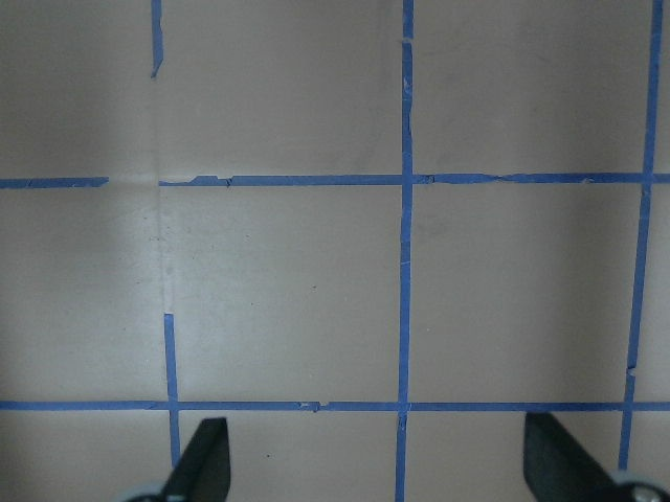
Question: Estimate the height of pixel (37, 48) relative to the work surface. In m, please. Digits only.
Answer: 0.000

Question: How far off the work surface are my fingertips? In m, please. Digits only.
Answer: 0.344

